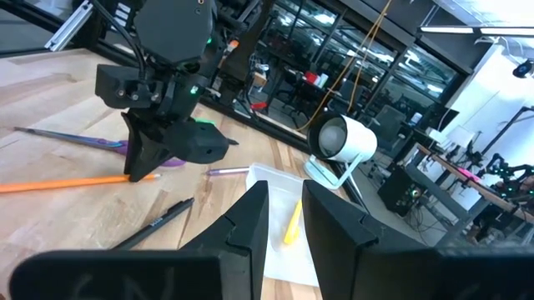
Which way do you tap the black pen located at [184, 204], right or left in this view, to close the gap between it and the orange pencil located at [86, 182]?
left
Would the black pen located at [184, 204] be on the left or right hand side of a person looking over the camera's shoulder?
left
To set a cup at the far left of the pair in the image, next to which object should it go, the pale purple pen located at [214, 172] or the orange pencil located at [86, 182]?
the orange pencil
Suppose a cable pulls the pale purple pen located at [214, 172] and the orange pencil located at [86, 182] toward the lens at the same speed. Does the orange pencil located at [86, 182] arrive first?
yes
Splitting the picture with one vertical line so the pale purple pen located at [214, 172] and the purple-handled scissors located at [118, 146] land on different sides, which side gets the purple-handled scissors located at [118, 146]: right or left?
left
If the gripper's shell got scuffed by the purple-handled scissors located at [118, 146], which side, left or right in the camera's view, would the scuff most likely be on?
left
